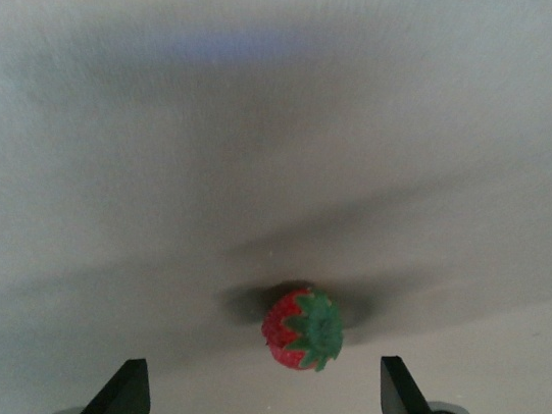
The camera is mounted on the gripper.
Depth-wise, the spot at pixel (406, 195) or the spot at pixel (176, 386): which comes first? spot at pixel (406, 195)
If you stretched a string from the spot at pixel (204, 277) straight to the spot at pixel (216, 342), how long would it be? (Unit: centimeters) Digits only. 4.0
Depth reading at the spot at pixel (216, 342)? (Unit: centimeters) Digits only. 19.0
